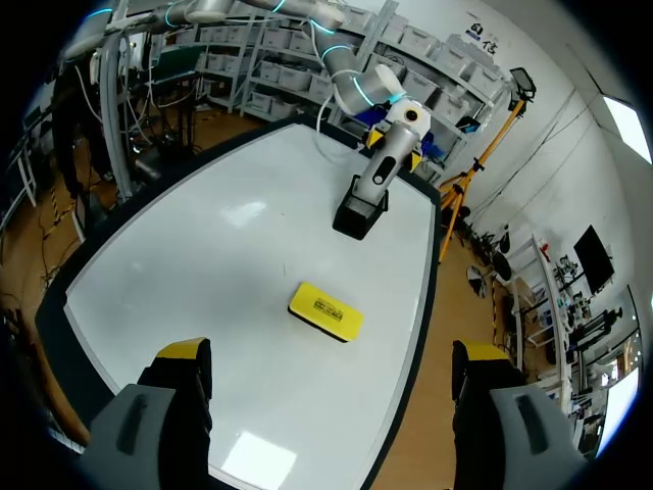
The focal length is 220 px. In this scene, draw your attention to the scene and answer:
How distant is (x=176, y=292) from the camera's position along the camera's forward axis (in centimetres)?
25.8

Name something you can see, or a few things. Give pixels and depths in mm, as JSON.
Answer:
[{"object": "holder", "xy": [359, 214], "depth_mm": 403}, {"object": "eraser", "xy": [324, 311], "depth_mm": 306}]

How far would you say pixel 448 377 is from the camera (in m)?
1.15

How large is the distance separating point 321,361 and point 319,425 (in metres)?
0.10

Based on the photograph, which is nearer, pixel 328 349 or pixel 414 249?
pixel 328 349

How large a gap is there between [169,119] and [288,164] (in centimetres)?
265.7

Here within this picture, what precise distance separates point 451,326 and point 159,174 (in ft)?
7.39

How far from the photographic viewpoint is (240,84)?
1.90m

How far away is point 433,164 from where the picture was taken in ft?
5.51

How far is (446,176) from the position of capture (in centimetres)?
200.7

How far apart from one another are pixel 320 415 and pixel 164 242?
37.2 cm

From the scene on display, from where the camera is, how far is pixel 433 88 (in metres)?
1.25

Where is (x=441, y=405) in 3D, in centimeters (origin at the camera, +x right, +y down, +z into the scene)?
(72.3, 103.0, 100.7)

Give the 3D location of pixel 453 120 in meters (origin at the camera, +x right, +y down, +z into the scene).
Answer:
(1.029, -1.092, 1.366)

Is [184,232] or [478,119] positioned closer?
[184,232]

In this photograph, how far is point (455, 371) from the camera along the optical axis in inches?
2.87

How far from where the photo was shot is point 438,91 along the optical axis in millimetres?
1283

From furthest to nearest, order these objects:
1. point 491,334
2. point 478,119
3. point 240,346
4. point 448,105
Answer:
point 491,334
point 478,119
point 448,105
point 240,346
